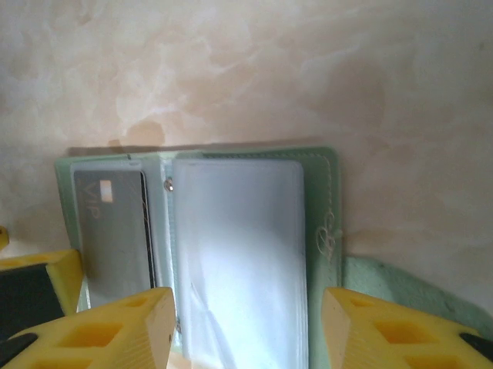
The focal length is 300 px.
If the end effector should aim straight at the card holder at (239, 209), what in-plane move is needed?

3 mm left, 10 mm up

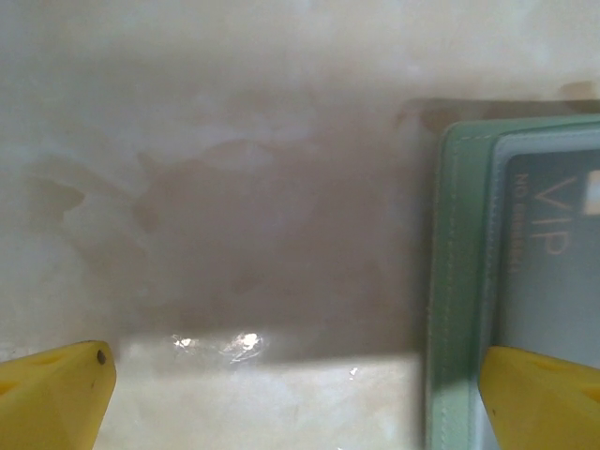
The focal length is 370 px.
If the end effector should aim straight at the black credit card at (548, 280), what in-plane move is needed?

65 mm right, 18 mm up

